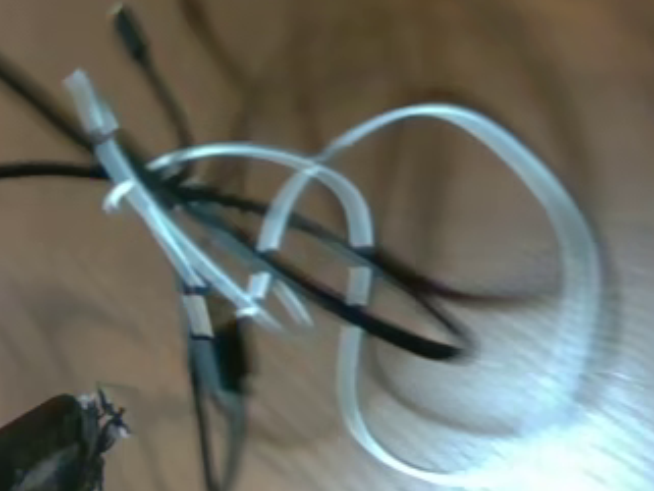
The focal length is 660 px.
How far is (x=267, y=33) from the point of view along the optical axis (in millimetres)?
263

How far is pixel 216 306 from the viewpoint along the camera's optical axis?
11.31 inches

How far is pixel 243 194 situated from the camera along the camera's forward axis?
275 millimetres

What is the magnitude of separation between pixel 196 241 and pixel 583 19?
0.600ft

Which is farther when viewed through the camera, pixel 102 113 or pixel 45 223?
pixel 45 223

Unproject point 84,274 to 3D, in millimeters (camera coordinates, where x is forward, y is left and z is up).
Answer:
(350, 124, -14)

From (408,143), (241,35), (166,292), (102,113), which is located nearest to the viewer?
(408,143)

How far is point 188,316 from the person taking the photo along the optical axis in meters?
0.299

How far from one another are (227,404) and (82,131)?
0.162 m

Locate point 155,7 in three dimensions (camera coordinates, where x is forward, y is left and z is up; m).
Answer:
(0.306, 0.078, 0.110)

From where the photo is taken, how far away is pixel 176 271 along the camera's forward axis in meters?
0.303

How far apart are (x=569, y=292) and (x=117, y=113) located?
234 millimetres

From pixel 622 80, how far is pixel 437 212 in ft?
0.232

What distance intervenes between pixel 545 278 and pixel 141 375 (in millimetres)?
205

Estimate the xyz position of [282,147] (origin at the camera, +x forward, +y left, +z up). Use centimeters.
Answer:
(26.0, 1.7, 3.8)

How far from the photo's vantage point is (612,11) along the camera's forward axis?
7.05 inches

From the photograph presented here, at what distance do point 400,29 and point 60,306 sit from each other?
0.243 m

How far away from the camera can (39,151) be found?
37.4 cm

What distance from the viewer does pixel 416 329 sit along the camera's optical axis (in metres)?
0.225

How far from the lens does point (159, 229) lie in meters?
0.309

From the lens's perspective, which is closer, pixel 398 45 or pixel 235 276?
pixel 398 45

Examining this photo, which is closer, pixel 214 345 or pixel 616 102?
pixel 616 102

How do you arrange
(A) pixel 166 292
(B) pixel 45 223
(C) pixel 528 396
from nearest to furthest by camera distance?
(C) pixel 528 396, (A) pixel 166 292, (B) pixel 45 223
